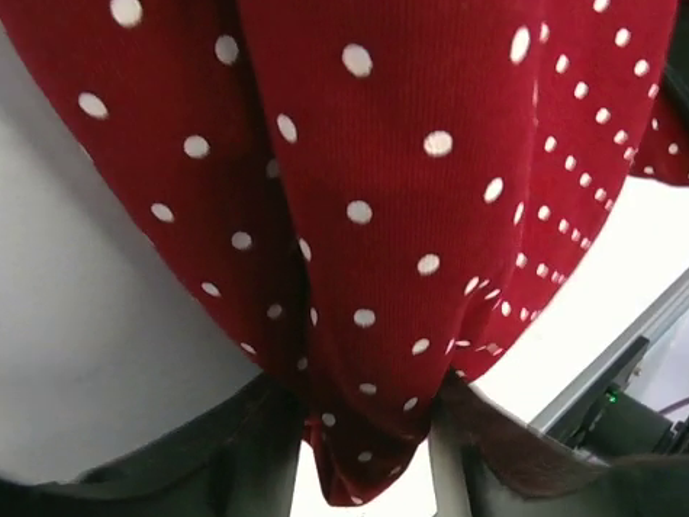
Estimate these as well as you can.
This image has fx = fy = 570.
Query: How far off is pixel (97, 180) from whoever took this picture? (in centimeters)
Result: Estimated at 9.0 cm.
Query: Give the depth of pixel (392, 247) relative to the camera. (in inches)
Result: Close to 3.3 in.
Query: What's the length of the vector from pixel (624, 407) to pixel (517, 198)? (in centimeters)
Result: Around 45.1 cm.
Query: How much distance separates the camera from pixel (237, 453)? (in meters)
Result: 0.083 m from the camera.
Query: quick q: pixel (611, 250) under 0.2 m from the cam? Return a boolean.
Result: False
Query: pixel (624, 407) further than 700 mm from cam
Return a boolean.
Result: False
